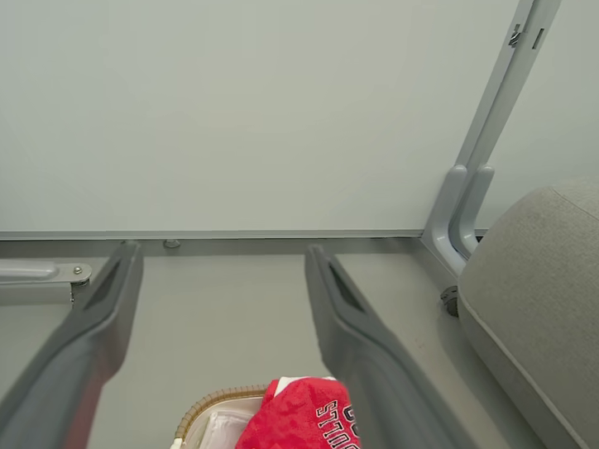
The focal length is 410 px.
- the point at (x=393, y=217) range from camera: 926 millimeters
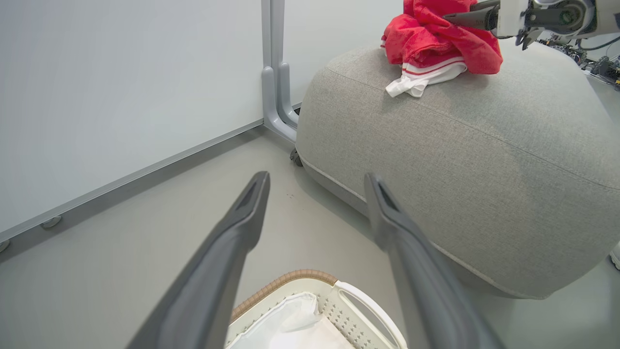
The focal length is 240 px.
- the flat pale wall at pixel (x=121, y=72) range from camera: 417 millimeters
